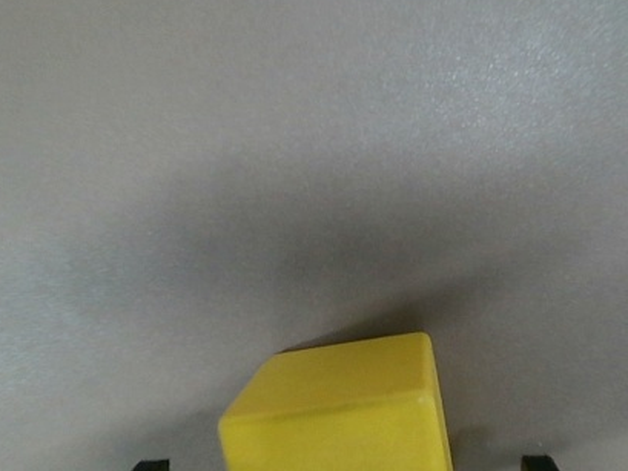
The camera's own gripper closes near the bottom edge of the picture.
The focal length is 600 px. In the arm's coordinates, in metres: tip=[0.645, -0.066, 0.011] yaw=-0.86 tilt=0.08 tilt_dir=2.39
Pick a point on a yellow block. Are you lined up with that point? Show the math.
Yellow block: at (332, 434)
Spot straight below the gripper: (347, 468)
Offset right in the image ≈ 0.001 m
Offset up in the image ≈ 0.021 m
Image right, in the arm's axes = (cos(yaw), sin(yaw)) = (cos(-0.86), sin(-0.86)) = (0.652, -0.758)
Image up, in the arm's axes = (-sin(yaw), cos(yaw)) = (0.758, 0.652)
Move = offset right × image right + offset up × image up = 0.001 × (0.652, -0.758) + 0.021 × (0.758, 0.652) = (0.017, 0.013) m
Goal = tip + move = (0.645, -0.066) + (0.017, 0.013) = (0.662, -0.053) m
Length of the move = √(0.017² + 0.013²) = 0.021 m
Lined up (within 0.02 m)? 0.021 ≥ 0.02, so no
